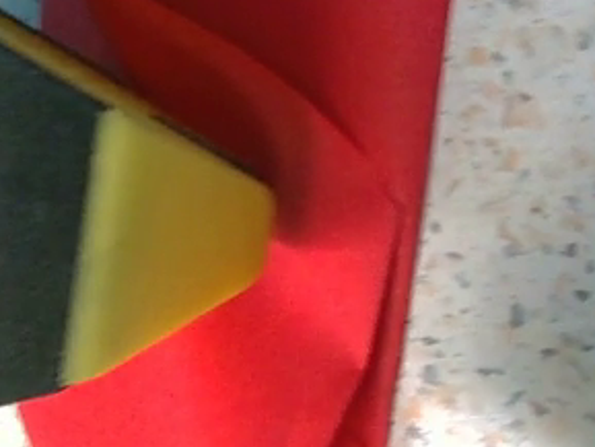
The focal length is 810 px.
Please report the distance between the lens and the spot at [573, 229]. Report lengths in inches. 4.3 inches or so.
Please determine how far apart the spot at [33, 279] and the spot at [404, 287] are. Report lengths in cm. I'd say 5.4 centimeters.
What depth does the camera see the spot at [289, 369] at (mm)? Roughly 134 millimeters.
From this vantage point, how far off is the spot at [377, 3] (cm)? 12.2 centimeters, roughly.
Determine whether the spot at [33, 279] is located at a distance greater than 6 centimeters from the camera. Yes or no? yes
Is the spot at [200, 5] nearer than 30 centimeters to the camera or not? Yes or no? yes
